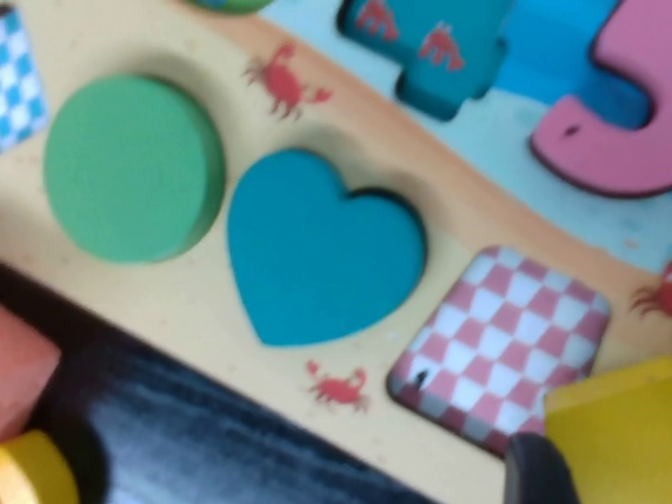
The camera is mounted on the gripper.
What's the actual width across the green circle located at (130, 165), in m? 0.024 m.
